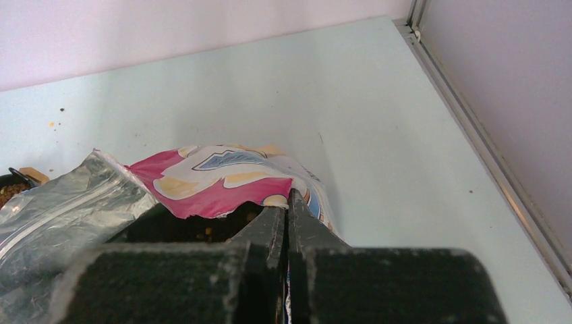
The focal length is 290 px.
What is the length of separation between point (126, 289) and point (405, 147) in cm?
52.6

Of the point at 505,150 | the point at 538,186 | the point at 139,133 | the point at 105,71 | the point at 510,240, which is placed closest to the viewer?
the point at 510,240

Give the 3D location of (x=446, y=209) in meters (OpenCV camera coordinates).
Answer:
(0.244, 0.071, 0.444)

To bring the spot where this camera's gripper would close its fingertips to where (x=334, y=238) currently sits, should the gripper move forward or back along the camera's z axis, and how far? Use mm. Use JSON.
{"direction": "back", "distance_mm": 63}

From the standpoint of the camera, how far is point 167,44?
26.27 inches

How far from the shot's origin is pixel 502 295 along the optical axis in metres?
0.378

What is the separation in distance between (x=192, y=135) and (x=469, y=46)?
568mm

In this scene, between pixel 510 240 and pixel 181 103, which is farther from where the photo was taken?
pixel 181 103

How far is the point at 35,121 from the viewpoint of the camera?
62.7cm

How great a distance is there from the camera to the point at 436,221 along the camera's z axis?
436 mm

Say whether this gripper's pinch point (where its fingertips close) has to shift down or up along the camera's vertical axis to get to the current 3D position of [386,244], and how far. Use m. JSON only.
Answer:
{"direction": "down", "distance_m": 0.102}

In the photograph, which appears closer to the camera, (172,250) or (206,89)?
(172,250)

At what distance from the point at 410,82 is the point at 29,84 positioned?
2.860ft

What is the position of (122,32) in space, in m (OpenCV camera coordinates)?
(-0.360, -0.285, 0.623)

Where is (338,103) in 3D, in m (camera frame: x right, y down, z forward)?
(0.098, -0.118, 0.573)

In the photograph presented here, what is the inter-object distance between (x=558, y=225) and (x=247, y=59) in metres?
0.645

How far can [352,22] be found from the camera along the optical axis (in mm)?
702

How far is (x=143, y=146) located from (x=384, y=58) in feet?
1.744

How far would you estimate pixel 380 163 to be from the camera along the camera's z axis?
0.496 meters

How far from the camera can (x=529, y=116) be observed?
17.91 inches

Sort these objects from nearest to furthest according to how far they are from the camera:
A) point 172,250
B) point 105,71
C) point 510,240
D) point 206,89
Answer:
point 172,250 → point 510,240 → point 206,89 → point 105,71

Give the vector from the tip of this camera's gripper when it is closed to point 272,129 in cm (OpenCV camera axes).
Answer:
(-2.9, -8.2, 40.5)

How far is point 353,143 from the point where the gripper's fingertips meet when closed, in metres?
0.394

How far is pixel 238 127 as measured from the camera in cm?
56.5

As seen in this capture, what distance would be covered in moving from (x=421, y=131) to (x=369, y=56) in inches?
8.61

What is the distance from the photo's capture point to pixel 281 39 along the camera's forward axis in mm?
690

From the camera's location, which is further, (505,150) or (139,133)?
(139,133)
